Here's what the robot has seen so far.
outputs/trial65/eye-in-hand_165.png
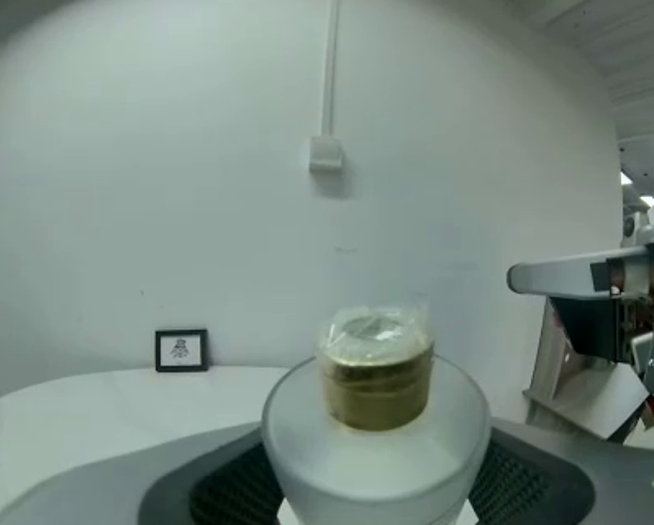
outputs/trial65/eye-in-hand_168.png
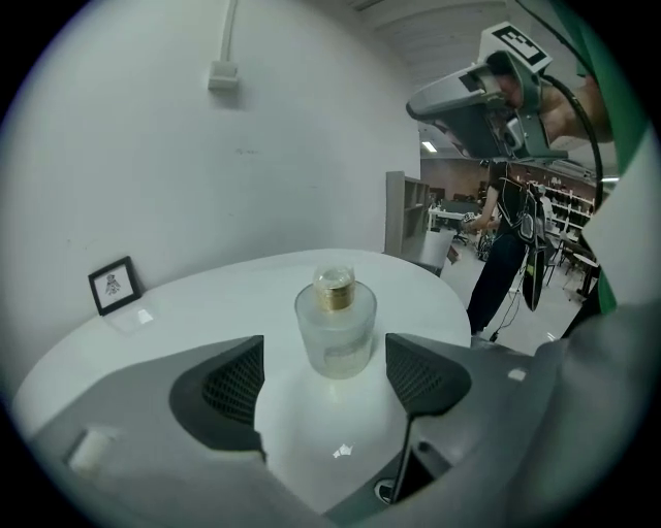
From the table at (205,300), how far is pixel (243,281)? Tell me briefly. From the table at (205,300) to pixel (243,281) it is 3.5 inches.
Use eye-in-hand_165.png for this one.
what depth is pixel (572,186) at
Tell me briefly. Relative to the camera, pixel (572,186) sits at a depth of 35.7 inches.
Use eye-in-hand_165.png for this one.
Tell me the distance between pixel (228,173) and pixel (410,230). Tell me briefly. Taking depth into account, pixel (228,173) and pixel (410,230) are 21.8 inches apart.
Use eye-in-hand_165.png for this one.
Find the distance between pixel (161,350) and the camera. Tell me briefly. Looking through the camera, pixel (161,350) is about 24.6 inches away.
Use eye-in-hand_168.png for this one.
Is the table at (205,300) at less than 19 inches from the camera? Yep.
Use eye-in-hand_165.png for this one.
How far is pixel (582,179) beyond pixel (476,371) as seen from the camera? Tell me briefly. Relative to the camera, pixel (582,179) is deeper than pixel (476,371) by 5.0 inches.
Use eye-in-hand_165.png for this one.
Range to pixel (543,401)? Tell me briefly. Pixel (543,401) appears at a camera distance of 29.2 inches.
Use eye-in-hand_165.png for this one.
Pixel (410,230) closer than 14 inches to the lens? Nope.
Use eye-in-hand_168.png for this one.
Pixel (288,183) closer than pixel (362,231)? Yep.
